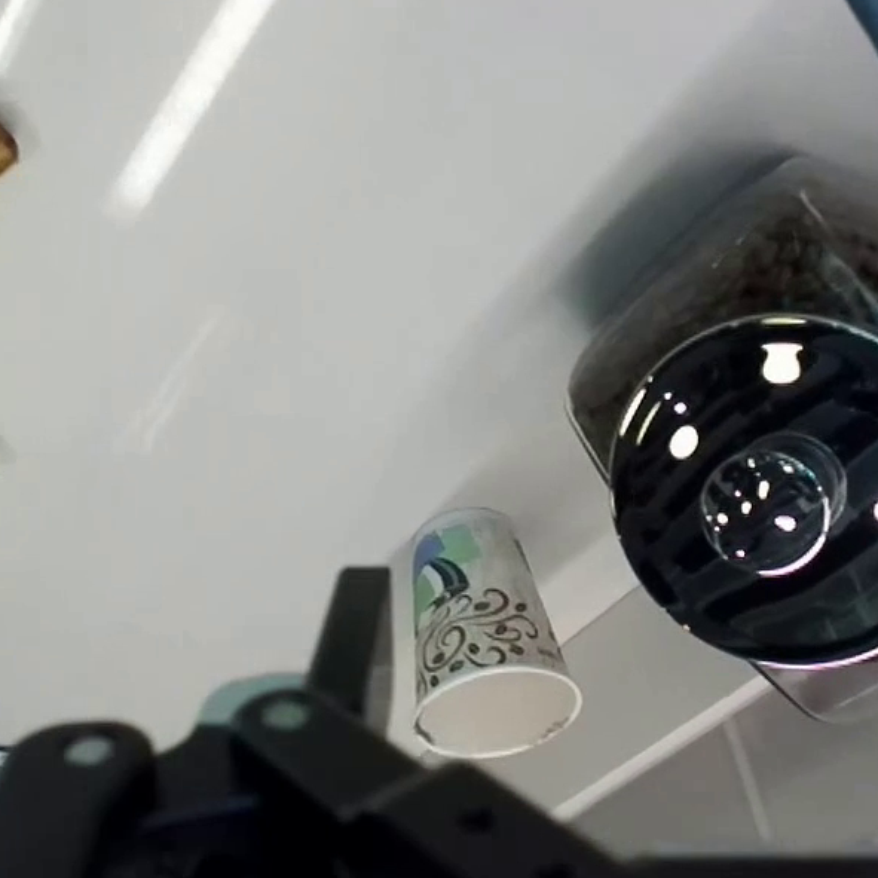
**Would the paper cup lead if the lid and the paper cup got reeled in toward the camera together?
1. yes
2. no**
2

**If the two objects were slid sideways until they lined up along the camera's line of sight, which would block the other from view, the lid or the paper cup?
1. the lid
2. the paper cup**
1

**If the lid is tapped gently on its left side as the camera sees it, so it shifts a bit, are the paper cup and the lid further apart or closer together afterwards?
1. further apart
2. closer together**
1

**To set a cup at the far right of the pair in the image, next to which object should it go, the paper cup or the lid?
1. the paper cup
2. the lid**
2

